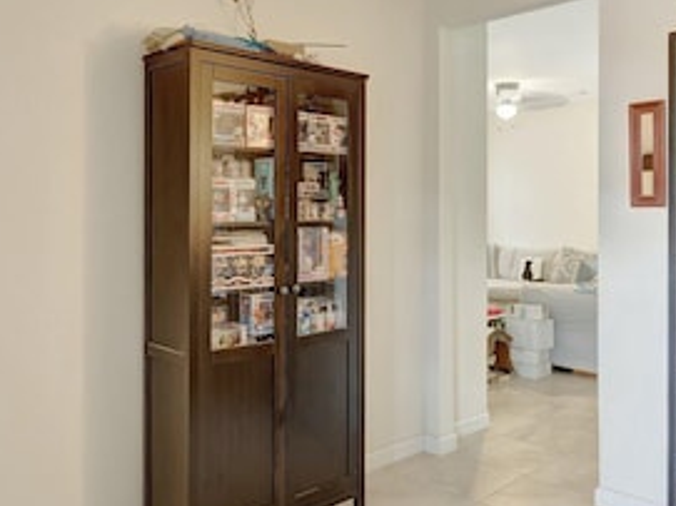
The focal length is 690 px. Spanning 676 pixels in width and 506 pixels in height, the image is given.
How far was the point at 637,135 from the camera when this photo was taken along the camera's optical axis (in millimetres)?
3049

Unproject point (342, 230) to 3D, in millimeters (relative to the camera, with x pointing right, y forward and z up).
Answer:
(24, 3055, 104)

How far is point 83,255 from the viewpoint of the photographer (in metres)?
2.57

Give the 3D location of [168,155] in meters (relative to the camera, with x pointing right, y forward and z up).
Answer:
(-0.63, 2.56, 0.37)

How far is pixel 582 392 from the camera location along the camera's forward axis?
5.40m

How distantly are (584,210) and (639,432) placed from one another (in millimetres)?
5444

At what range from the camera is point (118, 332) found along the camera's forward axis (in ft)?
8.80

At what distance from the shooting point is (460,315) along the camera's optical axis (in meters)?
4.13

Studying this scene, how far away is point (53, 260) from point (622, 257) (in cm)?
241

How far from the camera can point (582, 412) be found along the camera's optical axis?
15.9 ft

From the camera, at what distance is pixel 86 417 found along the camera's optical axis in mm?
2614

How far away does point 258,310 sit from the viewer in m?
2.75

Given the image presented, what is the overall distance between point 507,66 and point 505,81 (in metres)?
0.52

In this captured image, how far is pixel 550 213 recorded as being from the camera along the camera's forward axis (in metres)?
8.56

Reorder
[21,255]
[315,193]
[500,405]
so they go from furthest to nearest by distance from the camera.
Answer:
[500,405]
[315,193]
[21,255]

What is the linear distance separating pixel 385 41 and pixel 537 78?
3445mm

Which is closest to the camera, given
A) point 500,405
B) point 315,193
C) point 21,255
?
point 21,255

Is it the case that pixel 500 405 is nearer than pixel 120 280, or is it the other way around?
pixel 120 280

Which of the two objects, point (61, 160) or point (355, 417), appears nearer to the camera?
point (61, 160)

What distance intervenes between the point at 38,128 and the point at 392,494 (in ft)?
7.68

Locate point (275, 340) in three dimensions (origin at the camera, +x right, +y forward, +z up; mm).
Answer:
(-248, 2774, -344)

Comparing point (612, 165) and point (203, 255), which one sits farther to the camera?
point (612, 165)

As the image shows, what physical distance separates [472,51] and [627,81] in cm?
119
